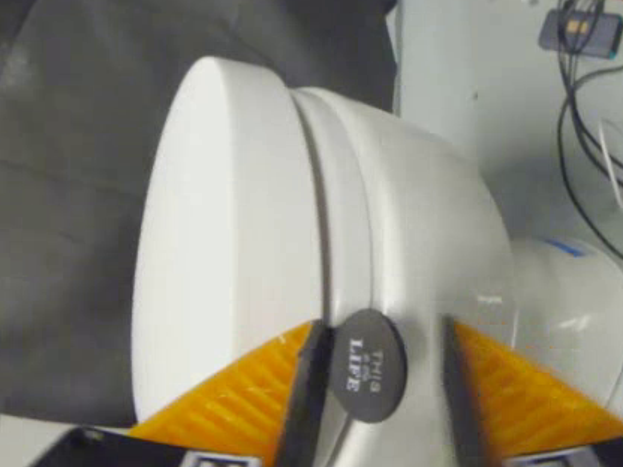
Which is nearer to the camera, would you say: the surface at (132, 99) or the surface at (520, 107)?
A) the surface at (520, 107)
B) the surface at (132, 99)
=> A
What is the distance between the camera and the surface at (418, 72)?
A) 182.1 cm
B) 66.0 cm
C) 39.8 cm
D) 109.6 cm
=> B
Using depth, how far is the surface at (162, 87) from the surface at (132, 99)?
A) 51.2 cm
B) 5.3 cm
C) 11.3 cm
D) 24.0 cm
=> B
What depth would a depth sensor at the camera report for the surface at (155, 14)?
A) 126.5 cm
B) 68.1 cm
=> B
